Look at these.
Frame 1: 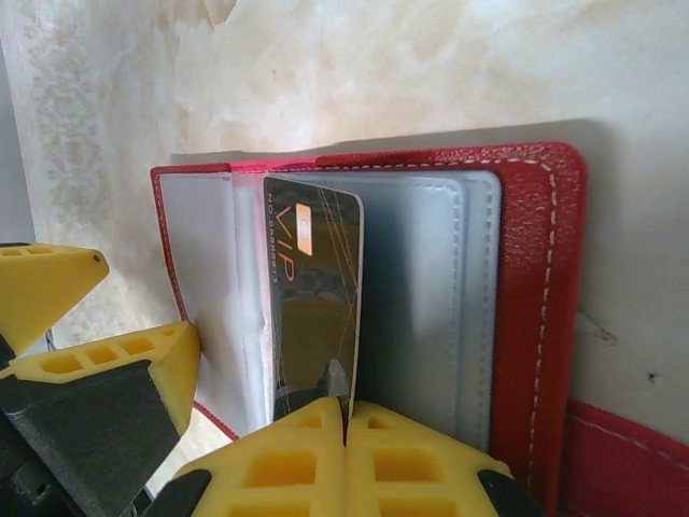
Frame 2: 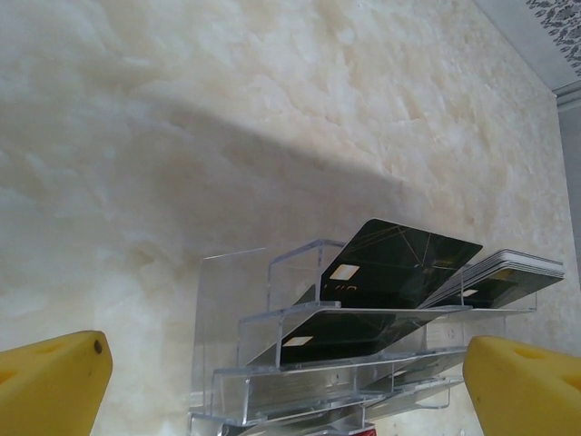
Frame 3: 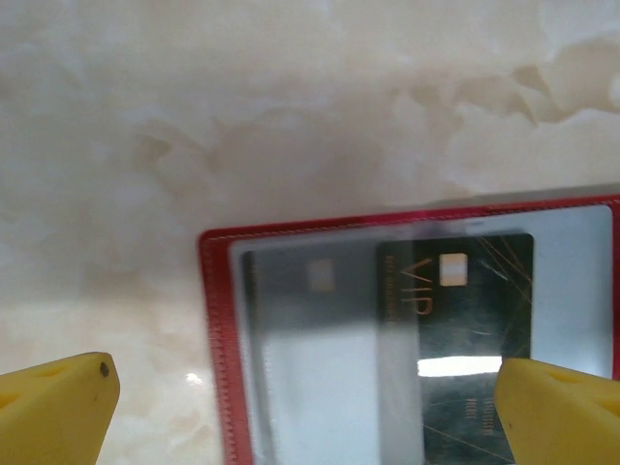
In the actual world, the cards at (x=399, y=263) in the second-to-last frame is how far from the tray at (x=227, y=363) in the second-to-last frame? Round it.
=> approximately 0.12 metres
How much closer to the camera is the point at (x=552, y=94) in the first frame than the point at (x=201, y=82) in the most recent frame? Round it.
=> 0.07 metres
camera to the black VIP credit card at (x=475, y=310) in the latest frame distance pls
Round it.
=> approximately 0.14 metres
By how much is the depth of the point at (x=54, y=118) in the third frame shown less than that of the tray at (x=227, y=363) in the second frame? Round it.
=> 0.07 metres
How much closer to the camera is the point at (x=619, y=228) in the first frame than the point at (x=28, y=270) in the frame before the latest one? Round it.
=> 0.09 metres
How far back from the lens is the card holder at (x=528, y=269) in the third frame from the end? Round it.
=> approximately 0.07 metres
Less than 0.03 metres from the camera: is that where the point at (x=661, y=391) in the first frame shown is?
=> no
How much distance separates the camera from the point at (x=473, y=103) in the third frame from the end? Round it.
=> approximately 0.07 metres
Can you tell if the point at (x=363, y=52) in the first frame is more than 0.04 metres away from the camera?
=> yes
